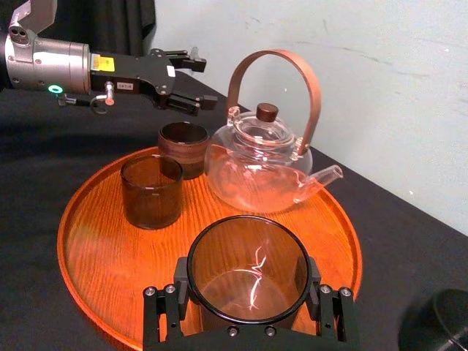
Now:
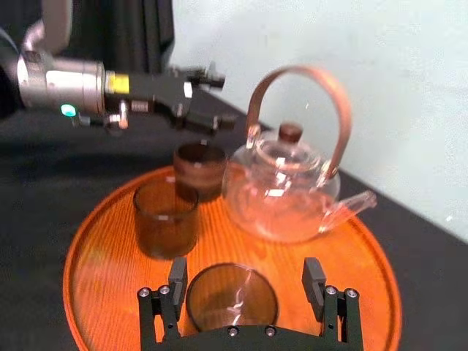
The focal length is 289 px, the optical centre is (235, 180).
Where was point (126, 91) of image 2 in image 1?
[112, 70]
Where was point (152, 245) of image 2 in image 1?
[139, 216]
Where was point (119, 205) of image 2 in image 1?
[106, 180]
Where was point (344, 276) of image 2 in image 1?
[315, 241]
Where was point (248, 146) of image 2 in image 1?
[228, 125]
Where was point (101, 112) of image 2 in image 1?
[87, 91]
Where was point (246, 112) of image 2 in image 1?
[226, 93]
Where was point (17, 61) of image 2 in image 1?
[5, 41]
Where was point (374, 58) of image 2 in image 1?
[347, 45]
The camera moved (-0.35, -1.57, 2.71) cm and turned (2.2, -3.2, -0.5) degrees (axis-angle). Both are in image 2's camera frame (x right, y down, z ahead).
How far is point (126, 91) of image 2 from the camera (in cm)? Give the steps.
Same point in image 1: (112, 70)
Lens distortion: small
Without the rotation = (112, 70) rotated by (-2.2, 3.2, 0.5) degrees = (133, 84)
Disparity in x = 133 - 126 = 7 px, too small to triangulate
Depth by eye: about 32.6 cm
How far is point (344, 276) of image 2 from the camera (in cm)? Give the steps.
Same point in image 1: (315, 241)
Lens distortion: small
Without the rotation = (315, 241) rotated by (-2.2, 3.2, 0.5) degrees = (333, 255)
Disparity in y = 255 - 276 = -21 px
Pixels from centre = 255 - 180 = 75 px
Depth = (focal length * move down - pixels from centre * move ahead) / disparity = (289 * (-1.57) - 75 * 2.71) / (-21) = (-453.73 - 203.25) / (-21) = -656.98 / (-21) = 31.3 cm
